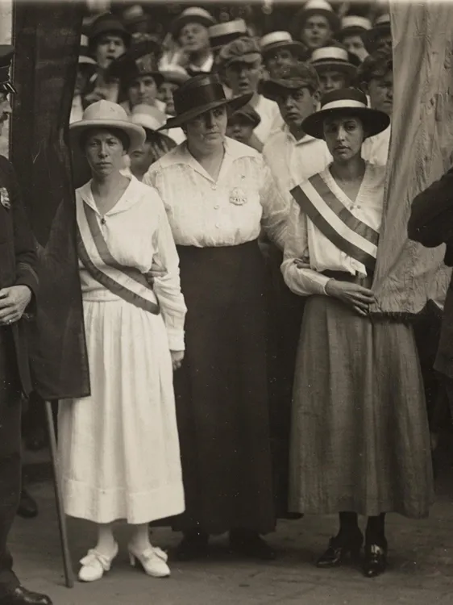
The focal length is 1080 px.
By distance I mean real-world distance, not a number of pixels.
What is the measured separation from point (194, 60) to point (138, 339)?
3.56 metres

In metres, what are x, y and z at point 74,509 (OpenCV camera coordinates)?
(-0.72, 0.98, 5.14)

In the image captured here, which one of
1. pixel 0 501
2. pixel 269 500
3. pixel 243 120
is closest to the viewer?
pixel 0 501

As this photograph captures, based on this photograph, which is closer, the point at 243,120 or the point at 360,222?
the point at 360,222

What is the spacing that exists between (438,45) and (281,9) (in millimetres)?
4328

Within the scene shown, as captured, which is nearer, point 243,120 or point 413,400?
point 413,400

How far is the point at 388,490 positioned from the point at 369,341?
722mm

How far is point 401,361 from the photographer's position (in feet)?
17.0

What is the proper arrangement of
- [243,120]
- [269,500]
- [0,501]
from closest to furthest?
[0,501] → [269,500] → [243,120]

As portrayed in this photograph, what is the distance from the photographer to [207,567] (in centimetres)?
538

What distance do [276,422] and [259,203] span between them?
1153 millimetres

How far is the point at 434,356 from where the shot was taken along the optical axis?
6.07 metres

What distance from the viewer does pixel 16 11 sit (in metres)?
4.95

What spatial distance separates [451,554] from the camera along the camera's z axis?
557cm

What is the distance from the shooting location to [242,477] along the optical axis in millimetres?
5512

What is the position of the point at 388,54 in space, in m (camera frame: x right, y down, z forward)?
(0.95, -1.46, 6.41)

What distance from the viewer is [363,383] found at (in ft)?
17.2

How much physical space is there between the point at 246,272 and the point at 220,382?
58 centimetres

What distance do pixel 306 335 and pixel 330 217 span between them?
0.59 meters

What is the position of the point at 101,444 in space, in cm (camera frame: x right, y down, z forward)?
(-59, 68, 516)

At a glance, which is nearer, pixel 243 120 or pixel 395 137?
pixel 395 137

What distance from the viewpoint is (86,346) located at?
5207 millimetres

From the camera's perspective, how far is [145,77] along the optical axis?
24.3ft
